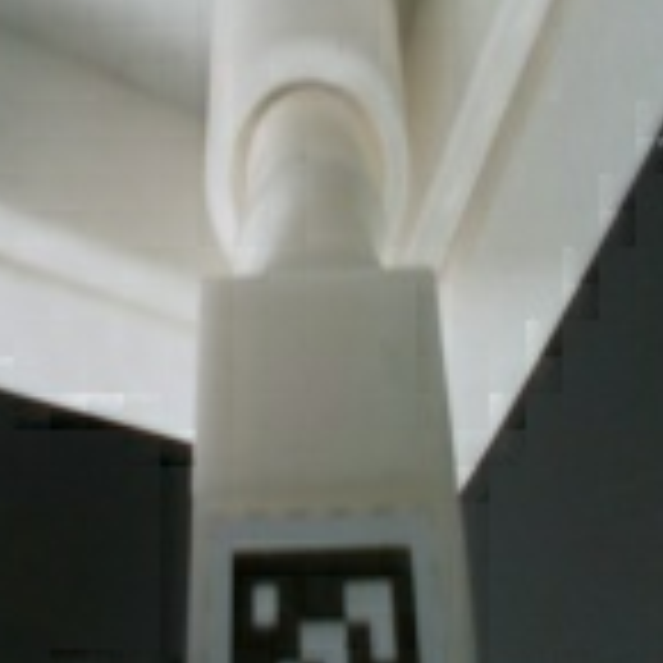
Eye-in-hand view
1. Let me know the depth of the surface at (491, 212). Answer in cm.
12.4 cm
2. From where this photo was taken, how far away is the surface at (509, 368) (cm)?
14.1 cm
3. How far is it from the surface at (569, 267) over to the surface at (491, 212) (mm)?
16 mm
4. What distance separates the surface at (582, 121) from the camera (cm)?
11.6 cm
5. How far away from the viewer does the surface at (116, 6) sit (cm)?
12.9 cm
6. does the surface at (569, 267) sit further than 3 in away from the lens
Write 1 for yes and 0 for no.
1
